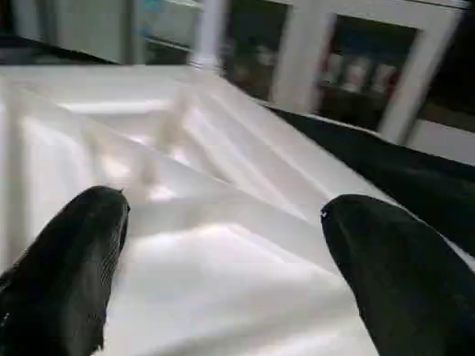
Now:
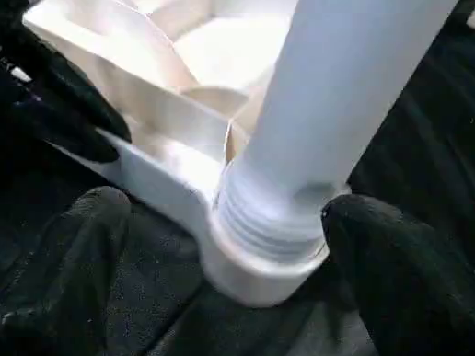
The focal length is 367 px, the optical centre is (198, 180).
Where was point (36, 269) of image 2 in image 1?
on the gripper
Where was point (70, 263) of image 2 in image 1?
on the gripper
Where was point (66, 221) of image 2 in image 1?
on the gripper
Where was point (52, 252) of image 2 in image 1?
on the gripper
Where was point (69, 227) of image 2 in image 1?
on the gripper
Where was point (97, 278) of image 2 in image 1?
on the gripper
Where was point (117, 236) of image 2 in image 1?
on the gripper
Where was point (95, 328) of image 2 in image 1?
on the gripper
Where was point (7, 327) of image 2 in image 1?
on the gripper
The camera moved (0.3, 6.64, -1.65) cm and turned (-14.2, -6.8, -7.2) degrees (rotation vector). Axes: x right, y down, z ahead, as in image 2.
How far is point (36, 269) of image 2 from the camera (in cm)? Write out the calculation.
Match in image 1: it moves with the camera, so can't triangulate
Estimated depth ~ 6.9 cm
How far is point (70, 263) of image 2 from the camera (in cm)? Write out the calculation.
Match in image 1: it moves with the camera, so can't triangulate
Estimated depth ~ 7.2 cm
